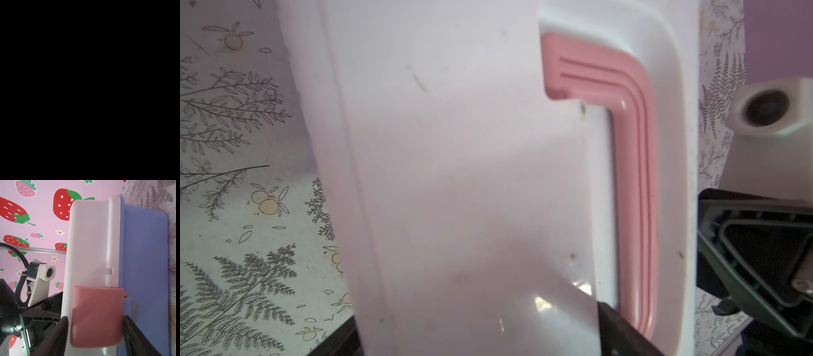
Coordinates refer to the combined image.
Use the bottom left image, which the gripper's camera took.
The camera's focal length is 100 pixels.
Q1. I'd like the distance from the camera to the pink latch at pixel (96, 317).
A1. Estimated at 8.9 cm.

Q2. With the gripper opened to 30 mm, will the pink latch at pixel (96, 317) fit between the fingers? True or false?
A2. False

